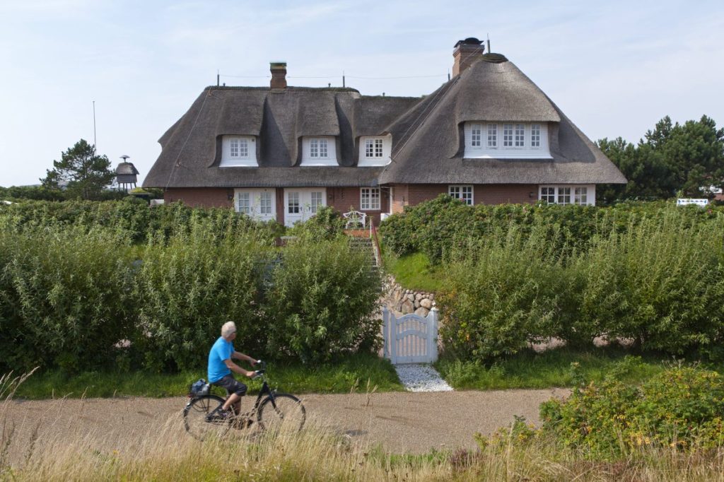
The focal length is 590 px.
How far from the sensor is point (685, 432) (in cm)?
596

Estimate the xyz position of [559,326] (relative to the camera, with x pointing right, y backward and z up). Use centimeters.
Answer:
(347, -1044, -150)

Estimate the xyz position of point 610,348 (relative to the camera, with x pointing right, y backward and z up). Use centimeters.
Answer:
(464, -1111, -201)

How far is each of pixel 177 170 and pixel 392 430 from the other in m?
23.5

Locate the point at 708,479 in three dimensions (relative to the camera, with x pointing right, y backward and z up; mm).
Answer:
(2939, -5039, -2022)

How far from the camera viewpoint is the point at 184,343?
9.13 metres

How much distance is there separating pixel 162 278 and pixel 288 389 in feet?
8.75

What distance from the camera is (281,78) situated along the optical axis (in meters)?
34.0

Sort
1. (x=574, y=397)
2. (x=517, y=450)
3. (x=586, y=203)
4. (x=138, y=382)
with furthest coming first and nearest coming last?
(x=586, y=203) > (x=138, y=382) > (x=574, y=397) > (x=517, y=450)

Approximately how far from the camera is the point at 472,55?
32.4 metres

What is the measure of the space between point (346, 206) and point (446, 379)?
2008cm

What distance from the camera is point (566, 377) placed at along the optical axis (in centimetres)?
992

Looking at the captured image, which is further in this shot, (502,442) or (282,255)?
(282,255)

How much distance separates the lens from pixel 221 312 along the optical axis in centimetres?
938

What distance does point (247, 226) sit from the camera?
491 inches

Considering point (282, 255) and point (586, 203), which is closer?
point (282, 255)

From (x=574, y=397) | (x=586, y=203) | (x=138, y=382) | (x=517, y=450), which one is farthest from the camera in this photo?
(x=586, y=203)

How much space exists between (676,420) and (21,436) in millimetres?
7332

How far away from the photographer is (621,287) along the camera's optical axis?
10.6m

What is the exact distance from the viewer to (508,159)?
26281 millimetres

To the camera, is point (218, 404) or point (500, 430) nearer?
point (500, 430)

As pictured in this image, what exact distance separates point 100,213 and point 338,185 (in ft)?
41.6

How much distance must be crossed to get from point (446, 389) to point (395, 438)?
2.36 meters
